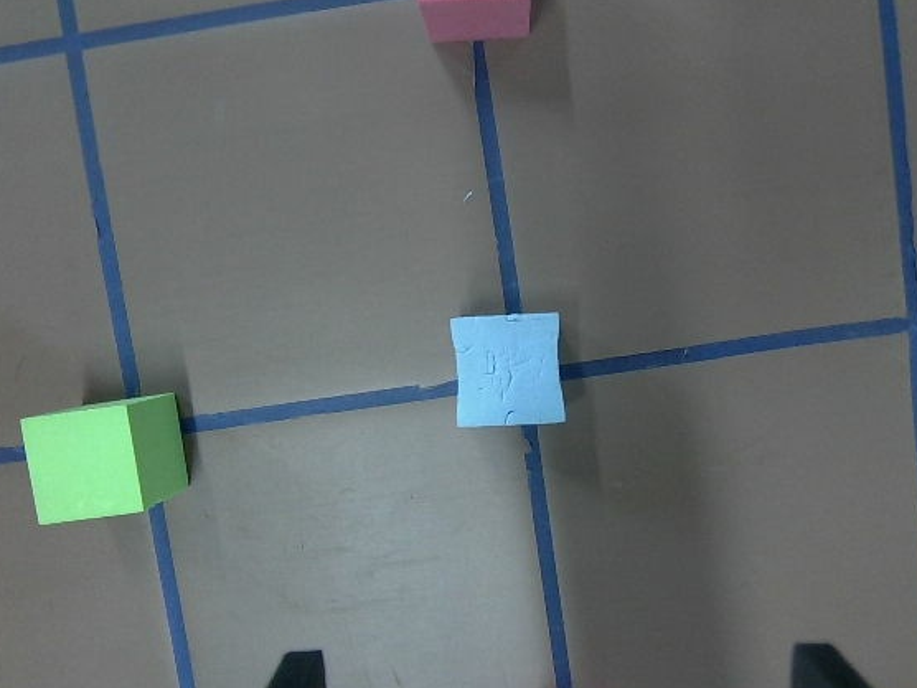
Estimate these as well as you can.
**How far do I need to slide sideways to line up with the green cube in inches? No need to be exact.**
9 in left

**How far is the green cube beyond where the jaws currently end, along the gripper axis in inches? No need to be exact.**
11 in

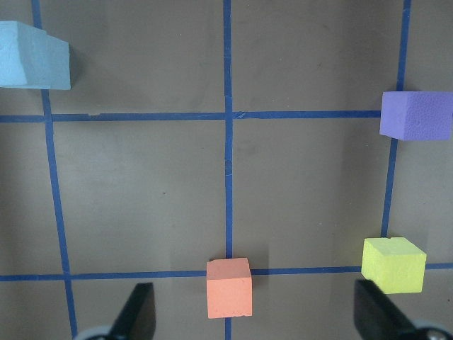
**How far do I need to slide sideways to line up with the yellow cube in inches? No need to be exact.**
8 in right

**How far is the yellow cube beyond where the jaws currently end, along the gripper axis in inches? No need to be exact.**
11 in

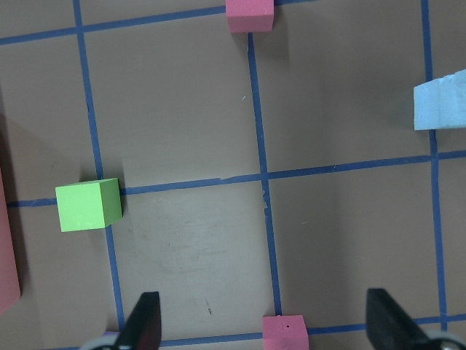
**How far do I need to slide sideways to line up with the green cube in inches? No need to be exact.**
8 in left

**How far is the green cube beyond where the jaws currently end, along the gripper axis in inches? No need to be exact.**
12 in

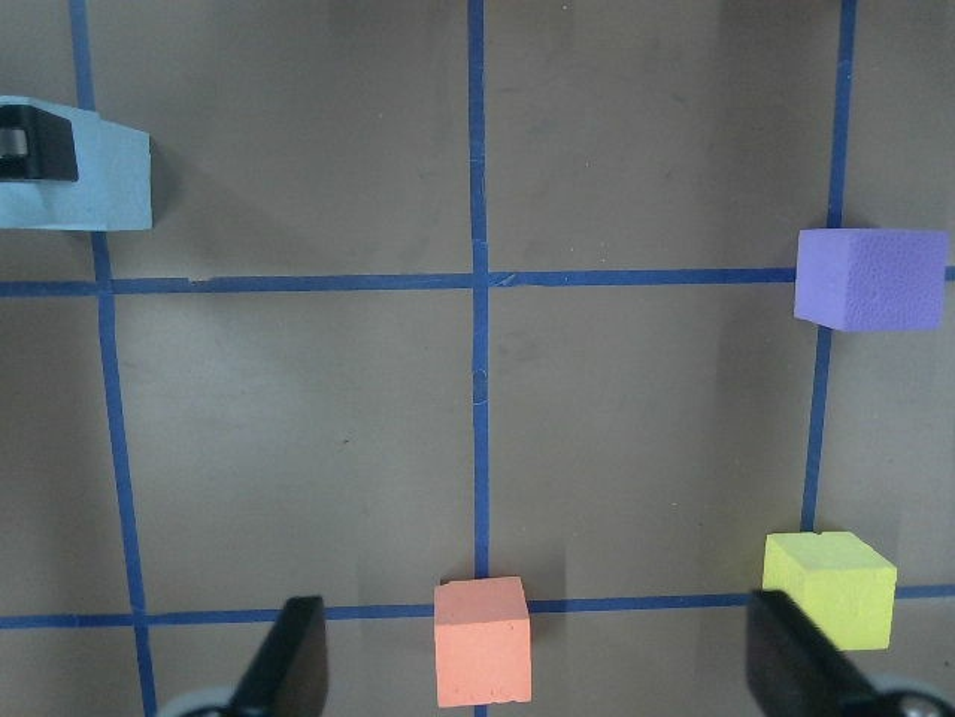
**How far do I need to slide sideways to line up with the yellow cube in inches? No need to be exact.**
8 in right

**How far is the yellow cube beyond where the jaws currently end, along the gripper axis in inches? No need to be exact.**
11 in

